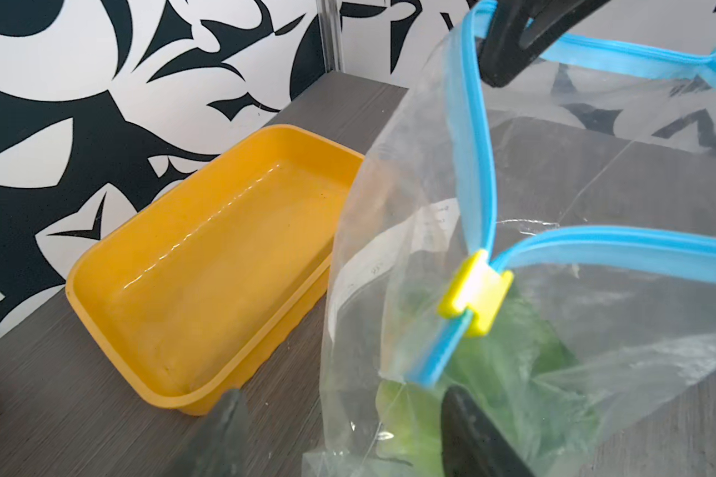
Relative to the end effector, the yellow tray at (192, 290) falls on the left.
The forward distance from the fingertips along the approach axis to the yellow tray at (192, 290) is 0.298 m.
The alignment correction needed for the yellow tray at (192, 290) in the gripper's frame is 0.179 m left and 0.214 m down.
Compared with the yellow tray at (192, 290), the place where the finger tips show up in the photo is lower.
